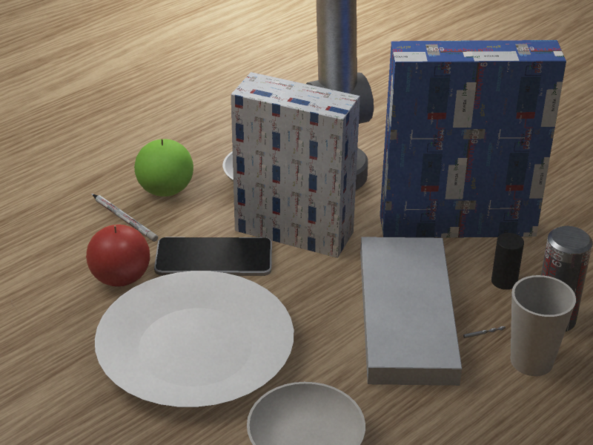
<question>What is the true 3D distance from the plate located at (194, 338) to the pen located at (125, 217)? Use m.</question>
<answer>Approx. 0.26 metres</answer>
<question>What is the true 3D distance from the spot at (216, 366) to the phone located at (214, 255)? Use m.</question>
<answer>Approx. 0.21 metres</answer>
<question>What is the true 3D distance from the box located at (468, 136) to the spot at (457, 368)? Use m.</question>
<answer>Approx. 0.32 metres</answer>
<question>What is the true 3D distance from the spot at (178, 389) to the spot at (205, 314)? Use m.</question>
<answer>Approx. 0.14 metres</answer>
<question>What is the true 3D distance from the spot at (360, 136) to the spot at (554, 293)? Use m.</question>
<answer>Approx. 0.52 metres</answer>
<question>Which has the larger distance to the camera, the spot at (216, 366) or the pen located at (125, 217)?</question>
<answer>The pen located at (125, 217)</answer>
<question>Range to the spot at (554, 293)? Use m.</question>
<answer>Approx. 1.37 metres</answer>
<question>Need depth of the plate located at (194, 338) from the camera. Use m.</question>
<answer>Approx. 1.42 metres</answer>
